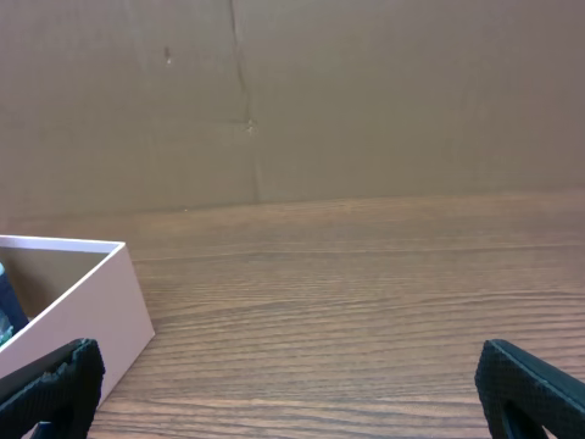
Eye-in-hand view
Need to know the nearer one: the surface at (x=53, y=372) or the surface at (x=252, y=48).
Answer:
The surface at (x=53, y=372).
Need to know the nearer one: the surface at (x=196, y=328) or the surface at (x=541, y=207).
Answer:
The surface at (x=196, y=328).
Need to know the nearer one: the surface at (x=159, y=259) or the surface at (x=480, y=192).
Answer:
The surface at (x=159, y=259).
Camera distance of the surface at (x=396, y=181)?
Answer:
616 mm.
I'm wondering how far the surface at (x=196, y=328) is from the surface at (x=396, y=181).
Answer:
381 mm.
